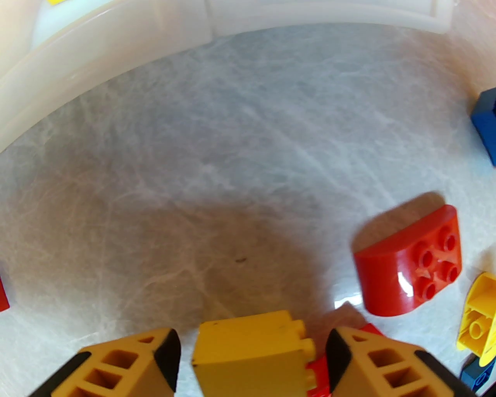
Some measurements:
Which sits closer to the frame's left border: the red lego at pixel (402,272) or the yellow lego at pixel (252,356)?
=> The yellow lego
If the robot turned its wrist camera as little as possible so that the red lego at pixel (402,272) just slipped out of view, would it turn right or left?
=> Left
